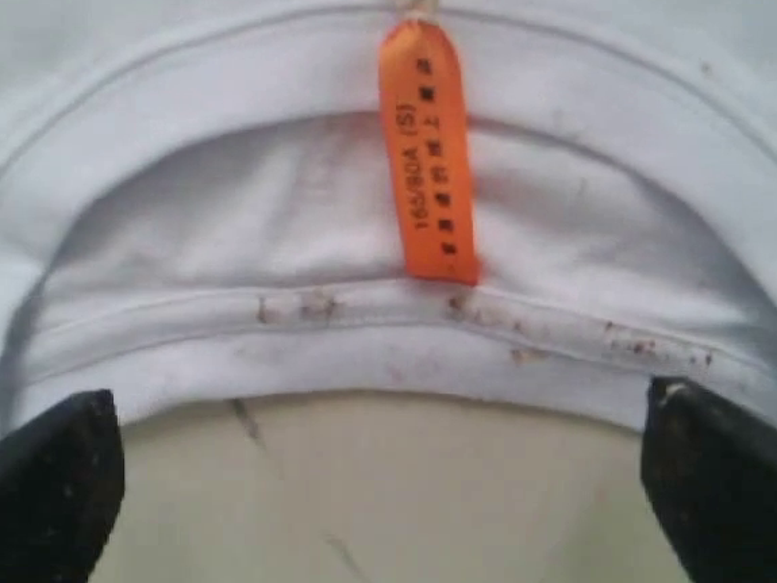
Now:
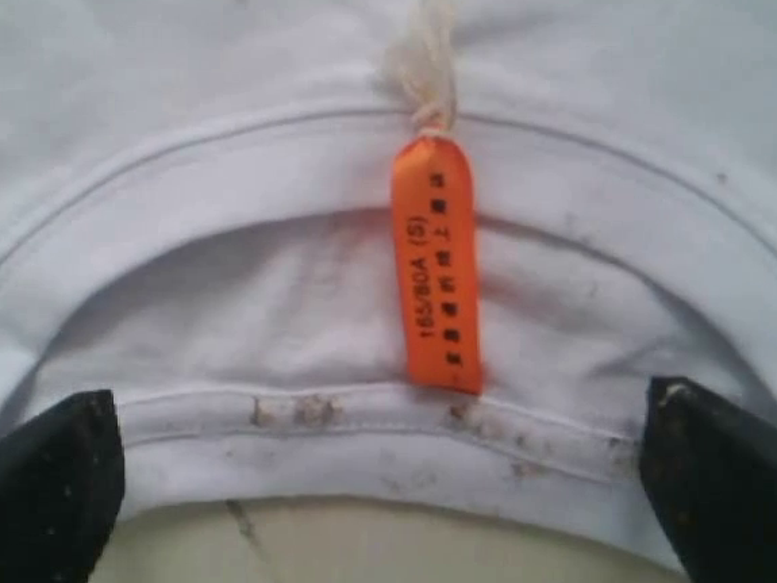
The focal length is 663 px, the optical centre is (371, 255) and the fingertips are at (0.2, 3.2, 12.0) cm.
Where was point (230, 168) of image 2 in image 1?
[219, 72]
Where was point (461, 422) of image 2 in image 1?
[460, 312]
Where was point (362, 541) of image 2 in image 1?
[367, 433]
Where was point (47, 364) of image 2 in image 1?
[53, 275]
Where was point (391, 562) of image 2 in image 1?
[396, 449]
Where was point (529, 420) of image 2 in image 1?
[525, 306]
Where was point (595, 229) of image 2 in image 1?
[583, 124]
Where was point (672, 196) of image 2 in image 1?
[659, 90]
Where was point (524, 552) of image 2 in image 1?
[526, 432]
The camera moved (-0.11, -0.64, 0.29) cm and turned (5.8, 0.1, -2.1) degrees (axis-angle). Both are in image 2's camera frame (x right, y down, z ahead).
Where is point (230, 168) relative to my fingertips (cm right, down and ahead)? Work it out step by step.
Match in image 1: (219, 72)
Lens distortion: small
Without the rotation = (219, 72) rotated by (-5.8, -0.1, 2.1) degrees = (227, 137)
Parallax in y = 137 - 168 = -31 px
Pixels from centre = 137 - 255 = -118 px
Depth = (focal length · move down - pixels from centre · move ahead) / parallax = (663 · (-0.64) - (-118) · 0.29) / (-31) = (-424.32 - (-34.22)) / (-31) = -390.1 / (-31) = 12.6 cm
Right of the camera = (x - centre x) · depth / focal length = (230 - 371) · 12.6 / 663 = -2.7 cm
Down from the camera = (y - centre y) · depth / focal length = (168 - 255) · 12.6 / 663 = -1.7 cm
From the fingertips = (right, down, depth) - fingertips = (-2.7, -1.7, 12.6) - (0.2, 3.2, 12.0) = (-2.9, -4.9, 0.6) cm
Would closing now pinch that exact spot? no
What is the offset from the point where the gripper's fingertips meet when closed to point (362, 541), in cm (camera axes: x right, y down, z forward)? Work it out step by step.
Match in image 1: (367, 433)
Lens distortion: small
Without the rotation = (367, 433) rotated by (-5.8, -0.1, 2.1) degrees = (358, 507)
Parallax in y = 507 - 541 = -34 px
Pixels from centre = 507 - 255 = 252 px
Depth = (focal length · move down - pixels from centre · move ahead) / parallax = (663 · (-0.64) - 252 · 0.29) / (-34) = (-424.32 - 73.08) / (-34) = -497.4 / (-34) = 14.6 cm
Right of the camera = (x - centre x) · depth / focal length = (362 - 371) · 14.6 / 663 = -0.2 cm
Down from the camera = (y - centre y) · depth / focal length = (541 - 255) · 14.6 / 663 = 6.3 cm
From the fingertips = (right, down, depth) - fingertips = (-0.2, 6.3, 14.6) - (0.2, 3.2, 12.0) = (-0.4, 3.1, 2.6) cm
Would closing now pinch that exact spot? no
